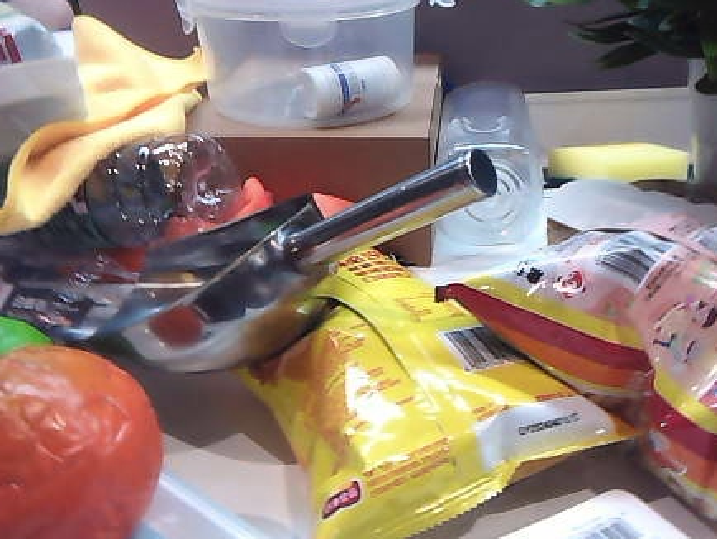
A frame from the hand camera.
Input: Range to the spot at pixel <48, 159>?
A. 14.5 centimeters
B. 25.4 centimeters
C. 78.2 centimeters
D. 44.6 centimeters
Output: D
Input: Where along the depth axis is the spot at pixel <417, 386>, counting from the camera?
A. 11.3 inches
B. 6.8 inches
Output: A
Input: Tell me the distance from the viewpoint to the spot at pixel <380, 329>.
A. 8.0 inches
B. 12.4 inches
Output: B
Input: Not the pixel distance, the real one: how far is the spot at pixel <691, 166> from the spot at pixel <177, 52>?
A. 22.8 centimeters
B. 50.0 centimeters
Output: B
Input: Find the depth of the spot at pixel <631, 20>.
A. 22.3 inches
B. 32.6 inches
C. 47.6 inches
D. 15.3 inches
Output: D
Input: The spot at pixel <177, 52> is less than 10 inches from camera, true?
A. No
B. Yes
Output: A
